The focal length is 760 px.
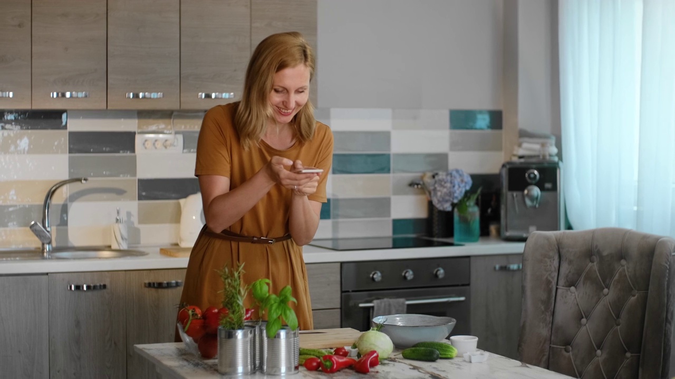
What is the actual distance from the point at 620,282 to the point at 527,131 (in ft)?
6.37

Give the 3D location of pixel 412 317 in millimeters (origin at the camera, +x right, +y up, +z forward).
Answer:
(197, -338, 2014)

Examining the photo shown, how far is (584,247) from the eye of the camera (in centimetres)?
246

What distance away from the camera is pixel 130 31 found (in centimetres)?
336

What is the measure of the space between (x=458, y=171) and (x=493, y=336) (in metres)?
0.86

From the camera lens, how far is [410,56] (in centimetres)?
413

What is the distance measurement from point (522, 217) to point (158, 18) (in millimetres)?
2018

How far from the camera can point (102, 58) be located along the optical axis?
131 inches

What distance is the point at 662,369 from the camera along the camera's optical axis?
2174 mm

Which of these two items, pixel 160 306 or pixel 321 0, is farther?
pixel 321 0

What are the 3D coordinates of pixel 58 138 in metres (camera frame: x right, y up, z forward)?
(-1.32, 0.24, 3.62)

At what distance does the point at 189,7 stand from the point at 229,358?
2.23m

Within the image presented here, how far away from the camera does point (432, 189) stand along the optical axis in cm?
399

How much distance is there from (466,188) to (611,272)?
63.1 inches

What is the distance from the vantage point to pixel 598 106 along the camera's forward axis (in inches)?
145

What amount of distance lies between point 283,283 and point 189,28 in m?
1.64

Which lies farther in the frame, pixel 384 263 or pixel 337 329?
pixel 384 263

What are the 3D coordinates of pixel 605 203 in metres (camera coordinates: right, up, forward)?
(1.28, -0.07, 3.65)

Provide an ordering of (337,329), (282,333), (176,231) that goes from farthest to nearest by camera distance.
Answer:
1. (176,231)
2. (337,329)
3. (282,333)

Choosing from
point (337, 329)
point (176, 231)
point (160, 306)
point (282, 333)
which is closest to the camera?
point (282, 333)

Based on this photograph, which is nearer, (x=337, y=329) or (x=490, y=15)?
(x=337, y=329)

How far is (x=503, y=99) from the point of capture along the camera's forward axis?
4.30 meters

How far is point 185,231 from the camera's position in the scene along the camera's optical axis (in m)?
3.60
